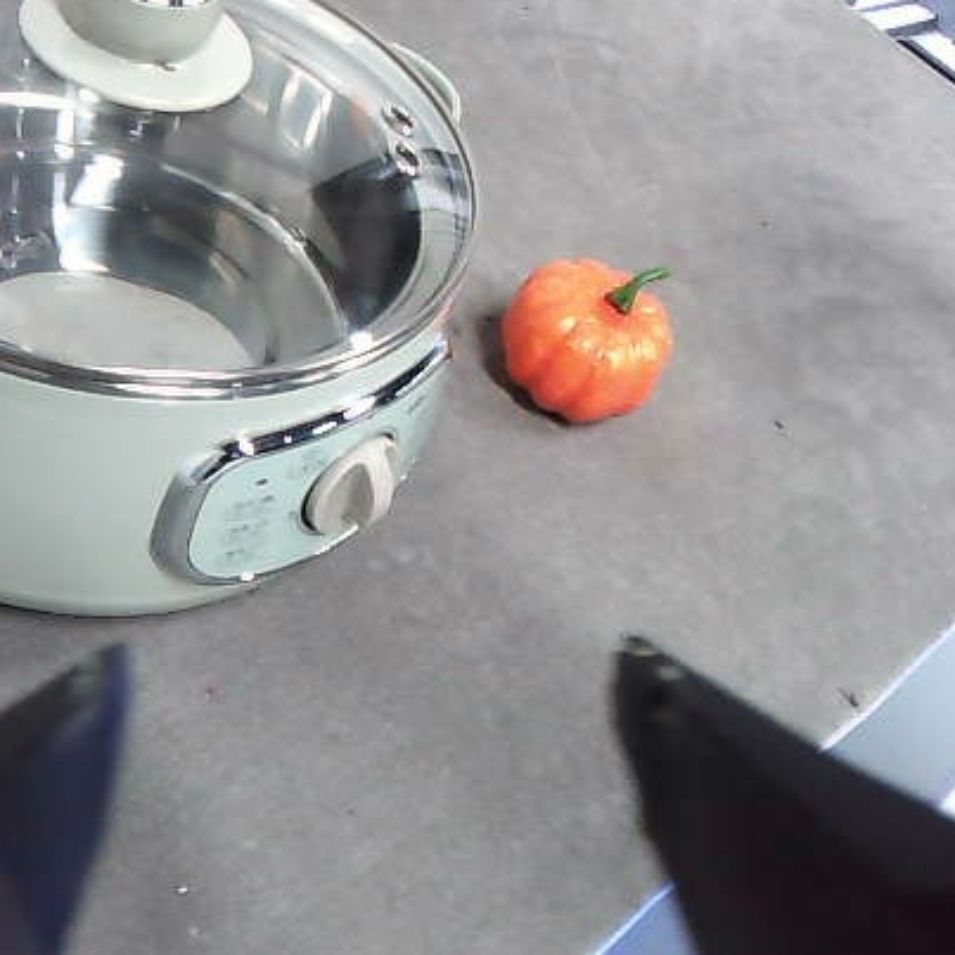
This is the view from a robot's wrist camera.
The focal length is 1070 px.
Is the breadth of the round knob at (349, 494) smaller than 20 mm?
No
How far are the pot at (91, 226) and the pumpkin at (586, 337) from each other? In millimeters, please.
228
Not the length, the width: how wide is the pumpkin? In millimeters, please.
80
